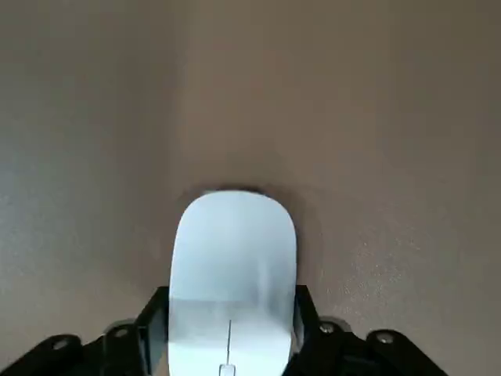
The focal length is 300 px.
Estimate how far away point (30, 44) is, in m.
0.147
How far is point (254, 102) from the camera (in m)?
0.151
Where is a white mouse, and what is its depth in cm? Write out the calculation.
Position in the image: (233, 268)
Edges: (170, 282), (294, 285)
Span in the image = √((294 − 170)² + (285 − 282)²) = 124 px
Physical span ≈ 5.6 cm
Distance from the camera = focal length × physical span ÷ span in the image = 300 × 5.6 ÷ 124 = 13.5 cm
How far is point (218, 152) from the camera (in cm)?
15.2
